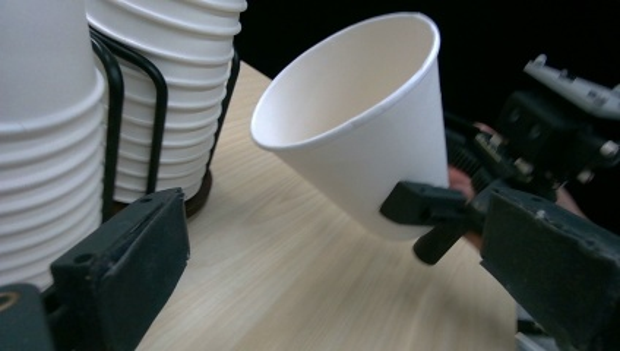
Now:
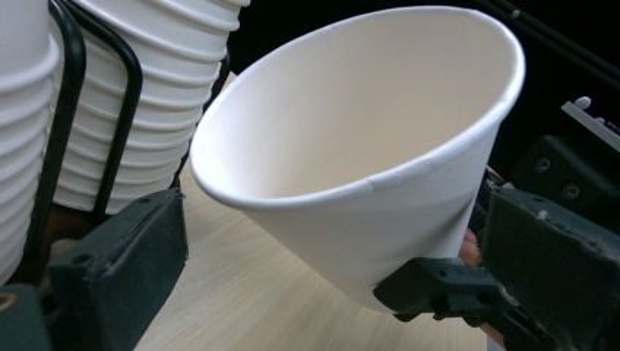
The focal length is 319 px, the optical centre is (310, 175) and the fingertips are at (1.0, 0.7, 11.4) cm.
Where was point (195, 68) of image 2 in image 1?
[209, 72]
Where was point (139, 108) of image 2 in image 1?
[169, 114]
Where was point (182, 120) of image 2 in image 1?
[205, 118]
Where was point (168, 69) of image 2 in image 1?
[188, 77]
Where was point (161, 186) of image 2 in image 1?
[196, 177]
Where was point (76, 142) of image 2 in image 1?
[125, 149]
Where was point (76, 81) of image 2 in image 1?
[119, 100]
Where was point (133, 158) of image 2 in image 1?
[170, 156]
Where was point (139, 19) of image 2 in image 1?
[159, 41]
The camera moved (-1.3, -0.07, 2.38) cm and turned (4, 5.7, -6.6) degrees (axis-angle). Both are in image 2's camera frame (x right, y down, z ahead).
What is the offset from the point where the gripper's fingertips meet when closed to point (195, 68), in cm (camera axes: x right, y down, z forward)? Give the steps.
In image 1: (209, 72)
Lens distortion: small
With the camera's turn undone = (209, 72) rotated by (-4, -5.7, 6.6) degrees = (187, 80)
Parallax in y = 80 - 68 = 12 px
Pixels from centre = 80 - 175 = -95 px
Depth = (focal length × move down - pixels from centre × move ahead) / parallax = (319 × (-0.07) - (-95) × 2.38) / 12 = (-22.33 - (-226.1)) / 12 = 203.77 / 12 = 17.0 cm
Right of the camera = (x - centre x) × depth / focal length = (195 - 310) × 17.0 / 319 = -6.1 cm
Down from the camera = (y - centre y) × depth / focal length = (68 - 175) × 17.0 / 319 = -5.7 cm
From the fingertips = (right, down, depth) - fingertips = (-6.1, -5.7, 17.0) - (1.0, 0.7, 11.4) = (-7.1, -6.4, 5.6) cm
Between the fingers? no
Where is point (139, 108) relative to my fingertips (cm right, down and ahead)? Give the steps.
In image 1: (169, 114)
Lens distortion: small
With the camera's turn undone = (169, 114) rotated by (-4, -5.7, 6.6) degrees = (139, 116)
Parallax in y = 116 - 108 = 8 px, too small to triangulate
Depth ≈ 15.9 cm
Right of the camera = (x - centre x) × depth / focal length = (139 - 310) × 15.9 / 319 = -8.5 cm
Down from the camera = (y - centre y) × depth / focal length = (108 - 175) × 15.9 / 319 = -3.3 cm
From the fingertips = (right, down, depth) - fingertips = (-8.5, -3.3, 15.9) - (1.0, 0.7, 11.4) = (-9.5, -4.0, 4.5) cm
Between the fingers? no
